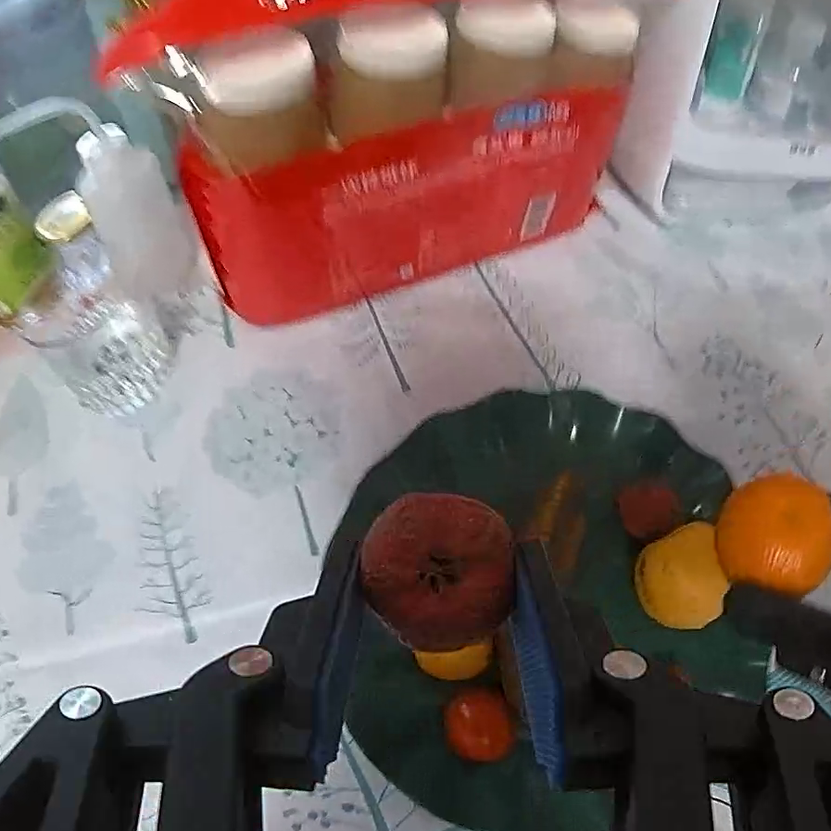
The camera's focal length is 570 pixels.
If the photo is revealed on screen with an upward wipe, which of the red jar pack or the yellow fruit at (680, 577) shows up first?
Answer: The yellow fruit.
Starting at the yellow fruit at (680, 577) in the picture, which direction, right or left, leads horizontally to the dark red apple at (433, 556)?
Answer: Left.
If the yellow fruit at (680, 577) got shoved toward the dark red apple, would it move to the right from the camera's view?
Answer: No.
